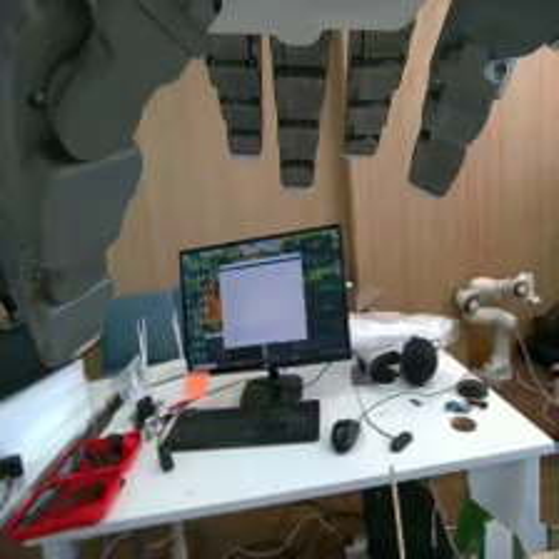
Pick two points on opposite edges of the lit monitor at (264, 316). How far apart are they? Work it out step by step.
Actual size ≈ 52.3 cm
Edges: (186, 321), (346, 311)
Size in the image = sqrt((346 - 186)^2 + (321 - 311)^2) = 160 px
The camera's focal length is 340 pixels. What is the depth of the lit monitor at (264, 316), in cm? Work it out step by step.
Depth = focal length * actual size / size in the image = 340 * 52.3 / 160 = 111.1 cm
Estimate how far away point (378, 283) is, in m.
2.620
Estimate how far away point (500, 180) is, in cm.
268.3
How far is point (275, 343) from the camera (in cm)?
109.8
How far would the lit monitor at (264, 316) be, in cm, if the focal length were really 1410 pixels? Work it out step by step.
Depth = focal length * actual size / size in the image = 1410 * 52.3 / 160 = 460.9 cm
